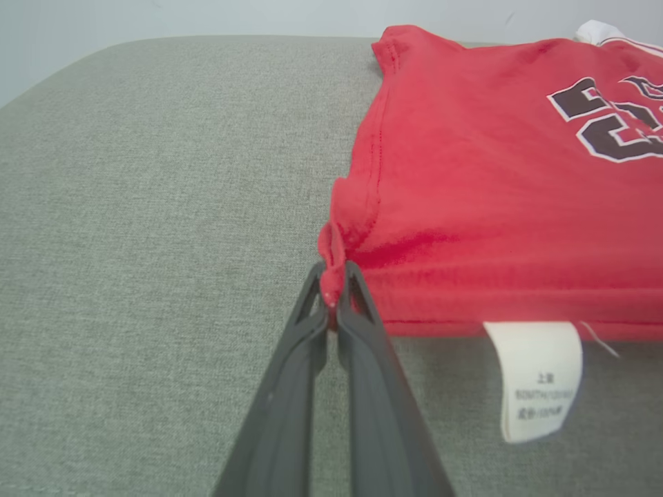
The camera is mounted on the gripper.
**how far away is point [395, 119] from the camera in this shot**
Its depth is about 21.7 cm.

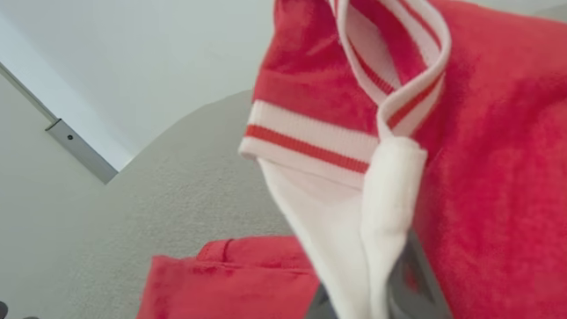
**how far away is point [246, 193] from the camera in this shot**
Its depth is about 35.5 cm.

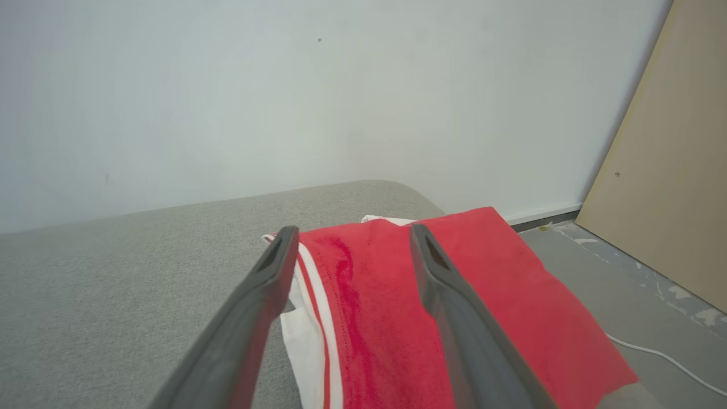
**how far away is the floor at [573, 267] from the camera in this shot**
Its depth is about 79.9 cm.

